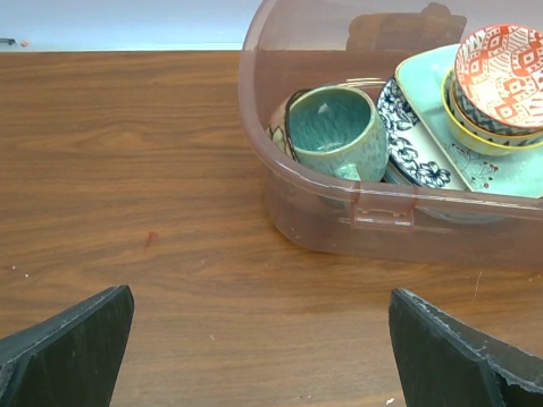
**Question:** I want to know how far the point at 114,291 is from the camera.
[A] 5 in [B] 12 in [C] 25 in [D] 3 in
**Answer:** A

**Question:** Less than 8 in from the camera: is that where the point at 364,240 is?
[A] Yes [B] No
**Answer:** B

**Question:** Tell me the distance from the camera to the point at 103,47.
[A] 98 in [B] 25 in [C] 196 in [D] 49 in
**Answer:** B

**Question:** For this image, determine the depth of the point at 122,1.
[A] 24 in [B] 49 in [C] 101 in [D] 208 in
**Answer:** A

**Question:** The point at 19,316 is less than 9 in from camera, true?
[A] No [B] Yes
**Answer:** A

